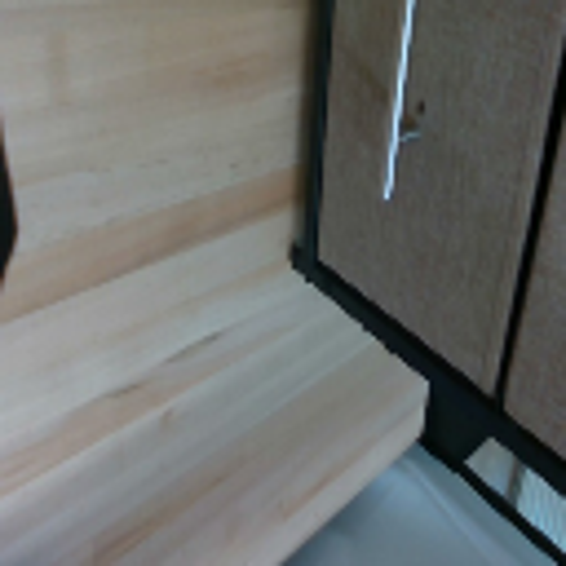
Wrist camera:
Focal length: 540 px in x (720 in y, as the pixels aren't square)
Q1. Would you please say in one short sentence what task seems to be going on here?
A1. No clear task can be made out from this view.

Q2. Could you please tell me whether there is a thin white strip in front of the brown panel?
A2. Yes, there is.

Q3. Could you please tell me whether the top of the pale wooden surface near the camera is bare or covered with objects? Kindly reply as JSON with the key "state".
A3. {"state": "bare"}

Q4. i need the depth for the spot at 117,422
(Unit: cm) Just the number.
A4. 48.3

